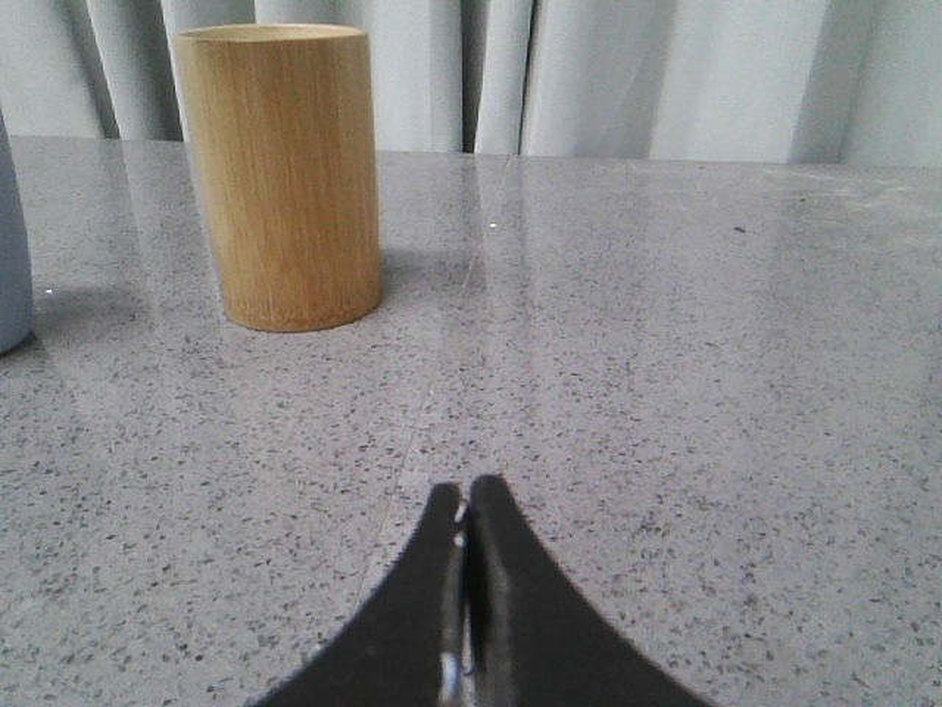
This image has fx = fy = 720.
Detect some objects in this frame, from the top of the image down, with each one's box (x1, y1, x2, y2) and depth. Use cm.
white curtain: [0, 0, 942, 166]; 63.1 cm
wooden cup: [175, 25, 381, 331]; 29.3 cm

